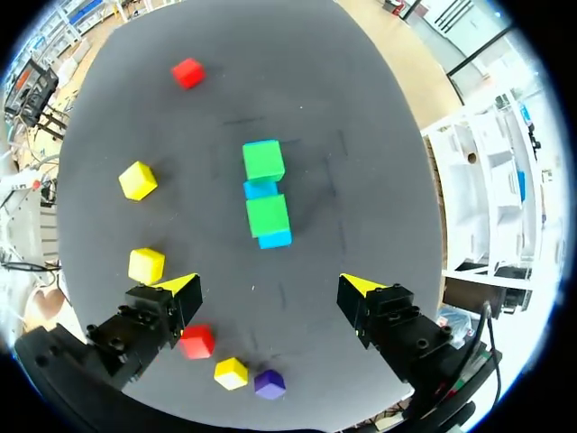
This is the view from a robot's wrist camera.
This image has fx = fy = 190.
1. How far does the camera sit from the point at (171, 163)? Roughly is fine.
about 20 cm
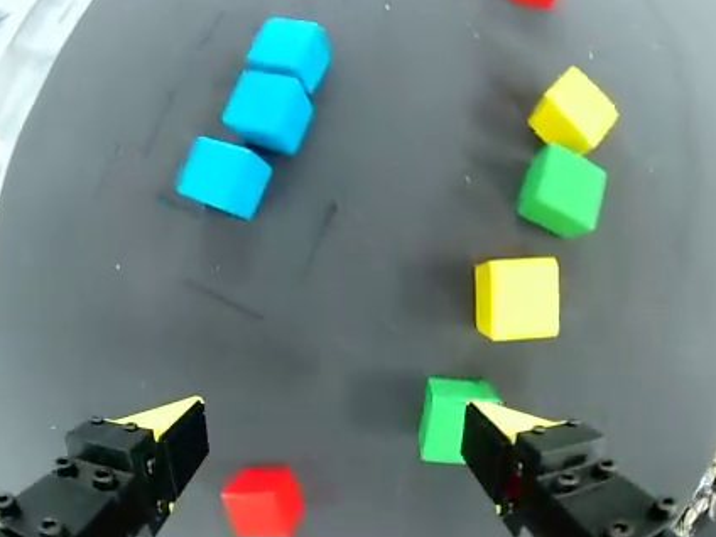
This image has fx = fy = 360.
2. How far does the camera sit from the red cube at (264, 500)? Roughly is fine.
about 14 cm
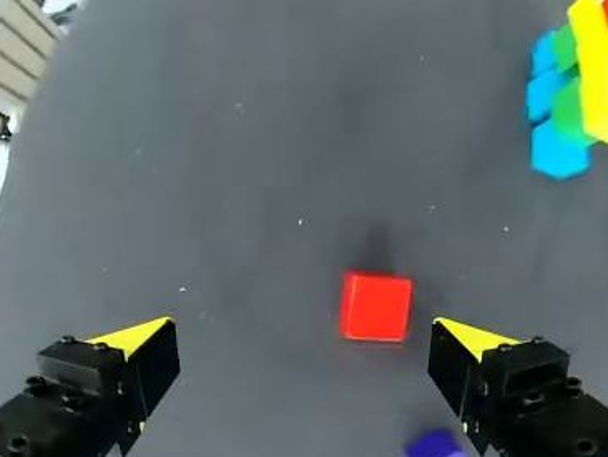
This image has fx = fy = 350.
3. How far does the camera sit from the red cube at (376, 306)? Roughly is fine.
about 16 cm
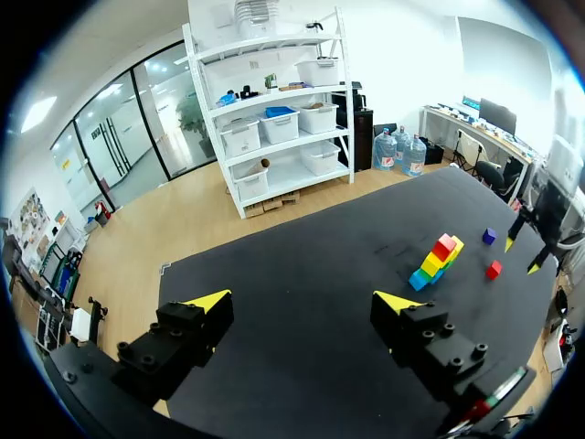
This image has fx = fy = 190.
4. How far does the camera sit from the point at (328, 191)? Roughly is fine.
about 180 cm
